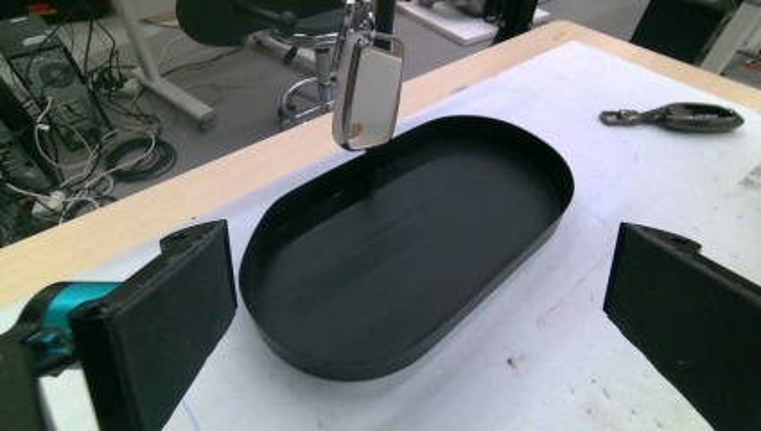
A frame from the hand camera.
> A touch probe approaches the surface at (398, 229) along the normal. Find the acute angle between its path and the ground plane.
89 deg
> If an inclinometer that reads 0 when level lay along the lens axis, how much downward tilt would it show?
47 deg
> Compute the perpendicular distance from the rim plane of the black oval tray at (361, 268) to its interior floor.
2.5 centimetres
